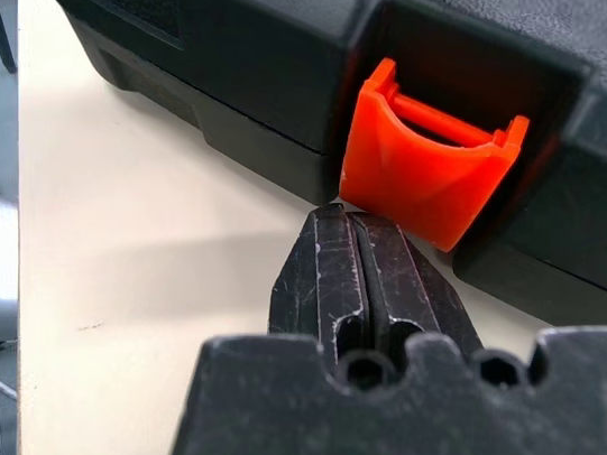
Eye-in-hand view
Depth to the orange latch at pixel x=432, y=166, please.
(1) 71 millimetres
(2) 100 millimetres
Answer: 1
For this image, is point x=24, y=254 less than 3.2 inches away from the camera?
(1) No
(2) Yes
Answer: 1
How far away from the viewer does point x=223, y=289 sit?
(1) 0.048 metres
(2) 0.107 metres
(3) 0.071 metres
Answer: 2
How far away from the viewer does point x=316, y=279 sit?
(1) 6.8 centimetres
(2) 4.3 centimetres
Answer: 1
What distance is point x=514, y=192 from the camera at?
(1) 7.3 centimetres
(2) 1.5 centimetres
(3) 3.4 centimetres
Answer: 1
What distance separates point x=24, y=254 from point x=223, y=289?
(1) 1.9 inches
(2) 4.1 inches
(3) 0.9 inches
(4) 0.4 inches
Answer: 1
